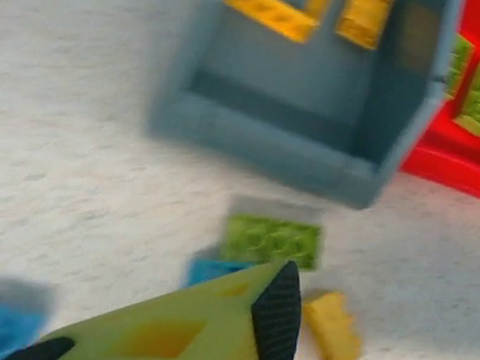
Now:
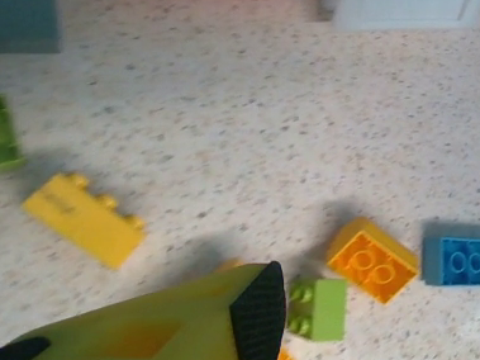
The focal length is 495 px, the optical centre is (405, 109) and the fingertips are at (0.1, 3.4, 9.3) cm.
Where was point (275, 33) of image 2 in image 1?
[471, 232]
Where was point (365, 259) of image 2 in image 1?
out of view
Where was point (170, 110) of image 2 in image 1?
[392, 265]
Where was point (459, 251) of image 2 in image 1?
out of view
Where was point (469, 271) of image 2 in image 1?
out of view
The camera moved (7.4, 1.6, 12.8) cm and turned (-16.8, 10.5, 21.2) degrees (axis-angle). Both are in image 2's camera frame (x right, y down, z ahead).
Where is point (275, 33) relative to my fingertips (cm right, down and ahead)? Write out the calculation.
In image 1: (471, 232)
Lens distortion: small
Without the rotation = (471, 232) rotated by (16.8, -10.5, -21.2) degrees = (393, 72)
Parallax in x = 393 − 275 = 118 px
Pixels from centre = 393 − 405 = -12 px
Depth = (focal length × move right − pixels from centre × move ahead) ÷ parallax = (495 × 7.4 − (-12) × 12.8) ÷ 118 = (3663 − (-153.6)) ÷ 118 = 3816.6 ÷ 118 = 32.3 cm
Right of the camera = (x − centre x) × depth ÷ focal length = (275 − 405) × 32.3 ÷ 495 = -8.5 cm
Down from the camera = (y − centre y) × depth ÷ focal length = (33 − 109) × 32.3 ÷ 495 = -5.0 cm
From the fingertips = (right, down, depth) − fingertips = (-8.5, -5.0, 32.3) − (0.1, 3.4, 9.3) = (-8.6, -8.4, 23.0) cm
Between the fingers? no
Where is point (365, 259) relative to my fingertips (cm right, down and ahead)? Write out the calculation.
In image 1: out of view, so can't triangulate
Estimated depth ≈ 29.5 cm
Right of the camera = (x − centre x) × depth ÷ focal length = (365 − 405) × 29.5 ÷ 495 = -2.4 cm
Down from the camera = (y − centre y) × depth ÷ focal length = (259 − 109) × 29.5 ÷ 495 = 8.9 cm
From the fingertips = (right, down, depth) − fingertips = (-2.4, 8.9, 29.5) − (0.1, 3.4, 9.3) = (-2.5, 5.5, 20.2) cm
Between the fingers? no
